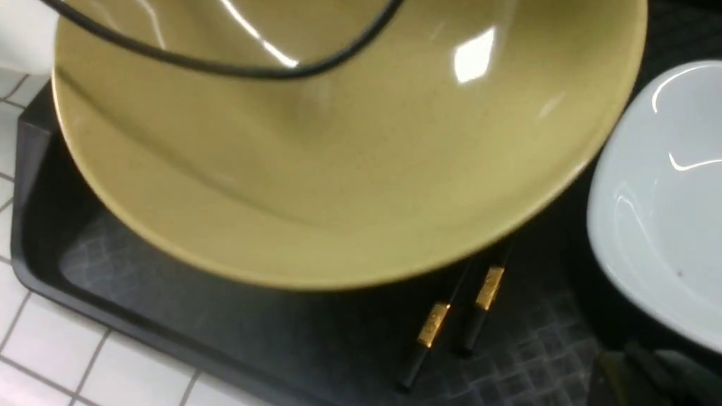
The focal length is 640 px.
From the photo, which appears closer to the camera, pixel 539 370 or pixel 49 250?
pixel 539 370

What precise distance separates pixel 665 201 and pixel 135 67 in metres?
0.227

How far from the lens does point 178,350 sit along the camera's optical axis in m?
0.288

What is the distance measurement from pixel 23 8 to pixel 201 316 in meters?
0.204

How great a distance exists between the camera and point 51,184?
32.2 cm

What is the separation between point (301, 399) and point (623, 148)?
0.556ft

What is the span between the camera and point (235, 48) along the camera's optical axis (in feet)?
0.956

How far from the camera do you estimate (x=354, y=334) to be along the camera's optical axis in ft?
0.908

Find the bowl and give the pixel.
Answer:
[362,144]

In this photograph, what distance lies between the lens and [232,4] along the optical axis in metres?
0.293

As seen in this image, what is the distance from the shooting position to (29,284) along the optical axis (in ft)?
1.032

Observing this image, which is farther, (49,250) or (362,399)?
(49,250)

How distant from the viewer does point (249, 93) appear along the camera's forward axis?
0.939 ft

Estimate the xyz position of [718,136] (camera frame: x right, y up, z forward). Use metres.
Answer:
(0.156, 0.029, 0.274)

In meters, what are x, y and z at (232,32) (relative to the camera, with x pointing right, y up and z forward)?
(-0.056, 0.075, 0.292)

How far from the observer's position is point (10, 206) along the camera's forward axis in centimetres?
34.9

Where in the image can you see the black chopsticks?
[488, 291]

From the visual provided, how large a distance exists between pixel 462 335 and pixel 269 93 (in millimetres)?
134
